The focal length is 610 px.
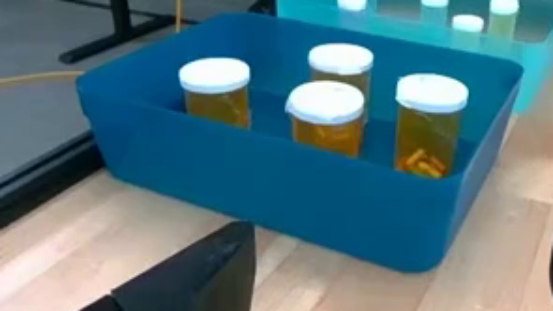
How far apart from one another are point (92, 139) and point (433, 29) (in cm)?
28.0

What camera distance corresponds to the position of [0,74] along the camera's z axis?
2.632 m

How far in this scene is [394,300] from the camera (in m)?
0.313

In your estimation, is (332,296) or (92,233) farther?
(92,233)

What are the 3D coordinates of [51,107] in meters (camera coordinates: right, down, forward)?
(-0.825, -0.179, 2.368)

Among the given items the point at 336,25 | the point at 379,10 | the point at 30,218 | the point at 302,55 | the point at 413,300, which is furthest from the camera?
the point at 379,10

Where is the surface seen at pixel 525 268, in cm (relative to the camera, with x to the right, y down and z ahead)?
(14.2, 6.5, 33.1)

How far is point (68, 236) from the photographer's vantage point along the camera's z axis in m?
0.370

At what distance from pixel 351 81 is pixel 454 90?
7.4 cm

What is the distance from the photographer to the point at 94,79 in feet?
1.326

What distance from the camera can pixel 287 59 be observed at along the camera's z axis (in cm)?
51.4

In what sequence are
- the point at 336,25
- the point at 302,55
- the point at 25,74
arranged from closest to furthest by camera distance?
the point at 302,55 → the point at 336,25 → the point at 25,74

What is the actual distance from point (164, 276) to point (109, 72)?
1.152ft

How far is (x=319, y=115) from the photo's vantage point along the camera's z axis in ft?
1.145

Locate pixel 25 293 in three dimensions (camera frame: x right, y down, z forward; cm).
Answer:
(-12.8, 7.1, 33.0)

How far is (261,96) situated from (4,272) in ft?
0.835

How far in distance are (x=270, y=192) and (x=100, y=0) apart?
3.442 meters

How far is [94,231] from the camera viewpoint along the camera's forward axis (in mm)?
375

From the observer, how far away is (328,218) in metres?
0.336

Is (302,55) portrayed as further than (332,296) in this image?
Yes

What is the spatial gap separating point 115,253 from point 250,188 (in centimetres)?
8.4

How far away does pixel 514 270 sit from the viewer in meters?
0.329

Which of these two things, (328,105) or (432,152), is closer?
(328,105)
